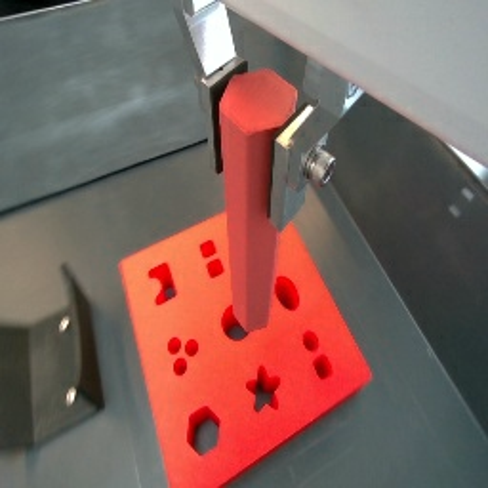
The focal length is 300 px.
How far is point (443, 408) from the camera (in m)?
0.360
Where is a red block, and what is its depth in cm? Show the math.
Location: (206, 376)
Edge pixels: (147, 384), (328, 294)
Size in pixels = sqrt((328 - 147)**2 + (384 - 294)**2) = 202 px
Actual size ~ 22.4 cm
Distance = focal length * actual size / size in pixels = 300 * 22.4 / 202 = 33.3 cm
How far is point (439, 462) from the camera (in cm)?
33.5
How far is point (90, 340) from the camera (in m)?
0.366
